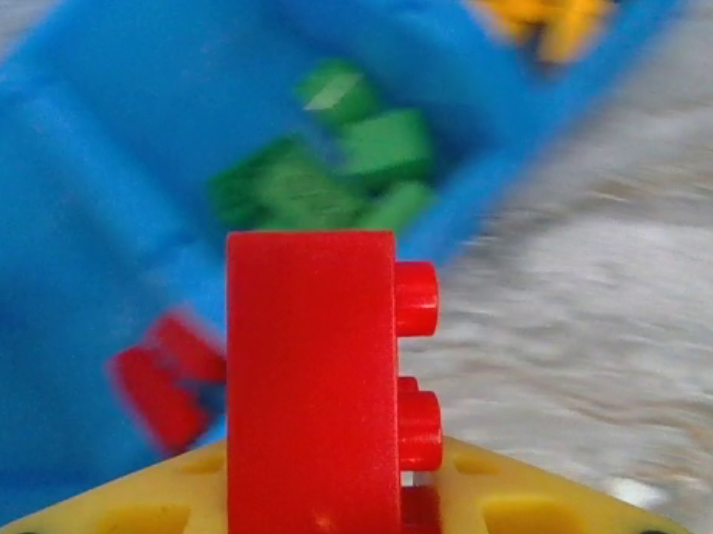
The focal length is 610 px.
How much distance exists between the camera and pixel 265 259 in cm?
7.1

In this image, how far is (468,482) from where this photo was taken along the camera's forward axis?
0.07m

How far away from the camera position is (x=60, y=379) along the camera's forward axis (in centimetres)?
37.7

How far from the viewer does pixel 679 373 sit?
0.29 m

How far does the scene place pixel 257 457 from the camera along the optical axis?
0.07 meters

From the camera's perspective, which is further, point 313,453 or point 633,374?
point 633,374

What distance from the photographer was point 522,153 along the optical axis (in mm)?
287

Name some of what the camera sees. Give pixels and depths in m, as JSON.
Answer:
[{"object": "red lego", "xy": [311, 397], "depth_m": 0.068}]

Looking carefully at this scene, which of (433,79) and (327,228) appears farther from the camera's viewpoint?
(327,228)

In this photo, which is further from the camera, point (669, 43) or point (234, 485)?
point (669, 43)

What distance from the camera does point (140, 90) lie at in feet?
1.24

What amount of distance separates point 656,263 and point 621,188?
44mm

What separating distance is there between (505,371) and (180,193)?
228 millimetres

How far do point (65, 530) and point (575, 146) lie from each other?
0.33 meters

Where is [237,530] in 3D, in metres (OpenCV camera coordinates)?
(-0.013, 0.028, 0.064)

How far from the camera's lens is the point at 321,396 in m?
0.07

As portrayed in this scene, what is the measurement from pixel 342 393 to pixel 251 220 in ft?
0.95

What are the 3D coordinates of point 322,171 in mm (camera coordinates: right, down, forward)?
(-19, -53, 334)
